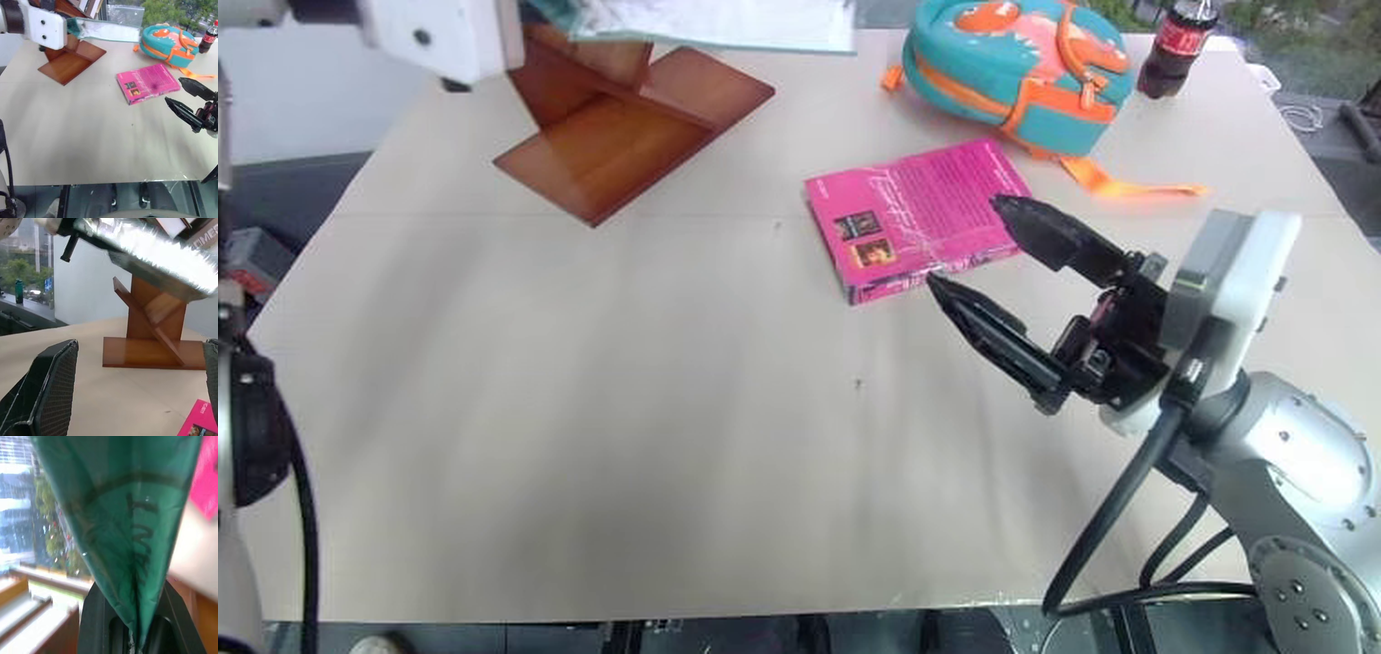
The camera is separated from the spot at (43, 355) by 3.2 inches.
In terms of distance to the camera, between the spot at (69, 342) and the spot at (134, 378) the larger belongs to the spot at (134, 378).
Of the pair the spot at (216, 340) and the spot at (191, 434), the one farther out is the spot at (191, 434).
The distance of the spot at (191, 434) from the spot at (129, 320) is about 14.7 inches.
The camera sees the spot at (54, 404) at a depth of 2.8 inches.
